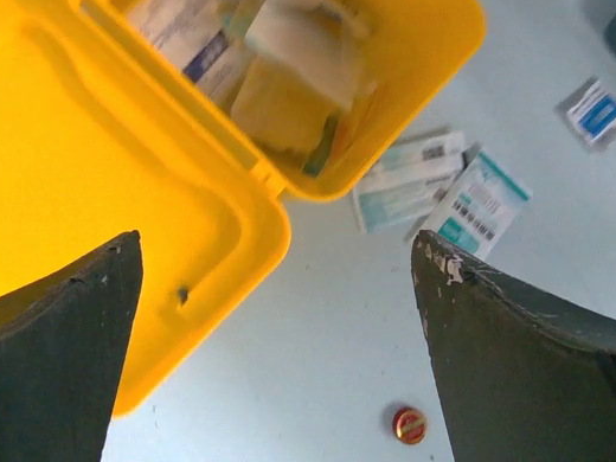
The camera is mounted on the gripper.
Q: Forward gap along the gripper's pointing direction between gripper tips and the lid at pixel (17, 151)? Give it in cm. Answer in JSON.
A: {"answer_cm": 11.6}
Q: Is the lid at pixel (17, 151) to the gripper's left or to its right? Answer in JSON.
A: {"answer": "left"}
